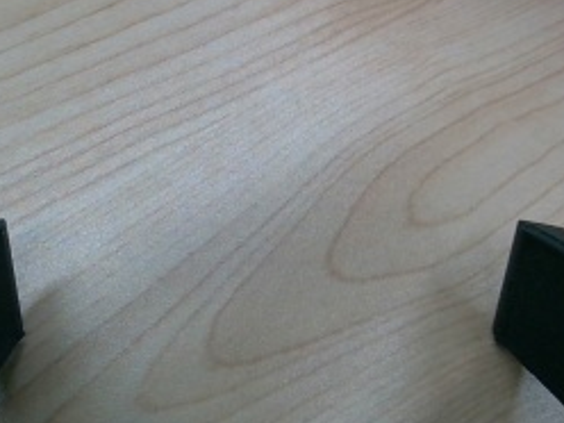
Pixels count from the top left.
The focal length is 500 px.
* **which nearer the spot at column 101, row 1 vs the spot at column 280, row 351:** the spot at column 280, row 351
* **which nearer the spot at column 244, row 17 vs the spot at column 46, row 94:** the spot at column 46, row 94
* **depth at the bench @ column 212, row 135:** 14.9cm
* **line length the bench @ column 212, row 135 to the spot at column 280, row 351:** 6.6cm
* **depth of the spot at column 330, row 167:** 15.1cm
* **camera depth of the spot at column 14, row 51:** 15.1cm
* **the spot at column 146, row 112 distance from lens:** 14.9cm
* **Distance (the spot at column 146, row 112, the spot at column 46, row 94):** 3.2cm
